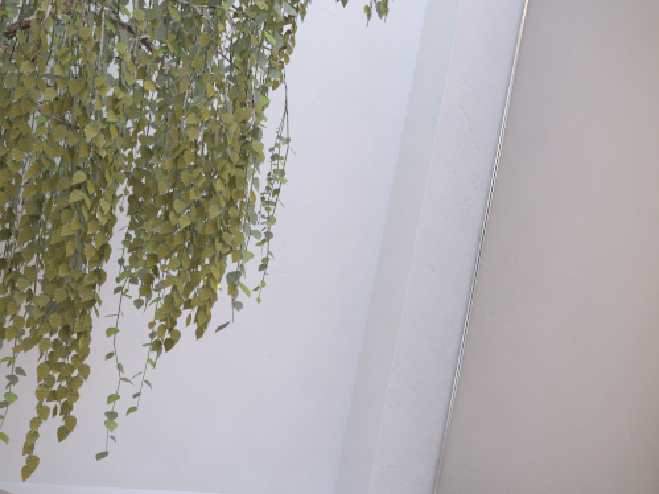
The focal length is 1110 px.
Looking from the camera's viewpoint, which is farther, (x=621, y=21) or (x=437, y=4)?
(x=437, y=4)

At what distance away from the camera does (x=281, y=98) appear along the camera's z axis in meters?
3.87

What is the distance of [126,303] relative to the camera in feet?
11.7

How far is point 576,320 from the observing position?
3658mm

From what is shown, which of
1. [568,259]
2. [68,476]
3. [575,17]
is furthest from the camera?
[575,17]

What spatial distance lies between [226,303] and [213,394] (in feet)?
0.96

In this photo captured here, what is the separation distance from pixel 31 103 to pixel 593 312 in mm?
2215

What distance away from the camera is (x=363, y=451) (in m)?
3.93

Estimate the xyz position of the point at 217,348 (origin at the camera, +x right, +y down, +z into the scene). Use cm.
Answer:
(-34, 33, 375)

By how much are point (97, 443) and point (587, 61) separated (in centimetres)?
199

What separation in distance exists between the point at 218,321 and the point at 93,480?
601 millimetres

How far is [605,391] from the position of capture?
11.4 ft

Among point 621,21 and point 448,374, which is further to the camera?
point 448,374

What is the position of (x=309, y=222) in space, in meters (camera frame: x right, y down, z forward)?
(-0.06, -0.08, 3.93)

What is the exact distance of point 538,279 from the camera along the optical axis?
3.84m

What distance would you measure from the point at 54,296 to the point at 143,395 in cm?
179

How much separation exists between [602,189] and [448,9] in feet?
2.93

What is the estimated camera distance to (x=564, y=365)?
3.65 m

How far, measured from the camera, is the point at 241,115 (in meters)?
1.96

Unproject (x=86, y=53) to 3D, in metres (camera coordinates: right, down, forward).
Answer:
(-0.35, -0.28, 1.89)

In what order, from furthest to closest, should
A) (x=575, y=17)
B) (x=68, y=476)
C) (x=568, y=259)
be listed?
(x=575, y=17), (x=568, y=259), (x=68, y=476)

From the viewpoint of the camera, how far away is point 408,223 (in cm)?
401
